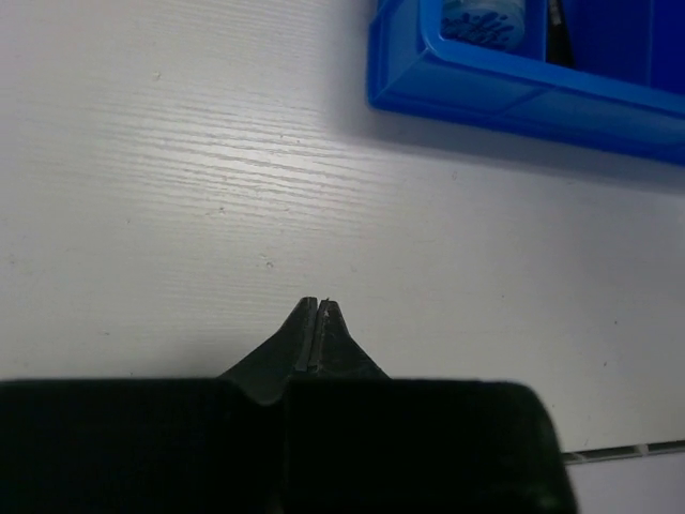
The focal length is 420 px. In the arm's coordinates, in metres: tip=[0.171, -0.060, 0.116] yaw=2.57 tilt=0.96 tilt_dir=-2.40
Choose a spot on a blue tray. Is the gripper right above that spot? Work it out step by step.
Blue tray: pixel (622, 102)
Going straight down, the gripper lands at: (265, 293)
Error right in the picture ≈ 0.184 m
Error up in the picture ≈ 0.108 m
Picture right, in the arm's axes = (cos(yaw), sin(yaw)) = (cos(2.57), sin(2.57)) = (-0.841, 0.541)
Picture up, in the arm's axes = (-sin(yaw), cos(yaw)) = (-0.541, -0.841)
Move = error right · picture right + error up · picture up = 0.184 · (-0.841, 0.541) + 0.108 · (-0.541, -0.841) = (-0.213, 0.009) m
Target = tip + move = (0.171, -0.060) + (-0.213, 0.009) = (-0.042, -0.051) m
Length of the move = √((-0.213)² + 0.009²) = 0.213 m
Lined up (within 0.02 m)? 0.213 ≥ 0.02, so no
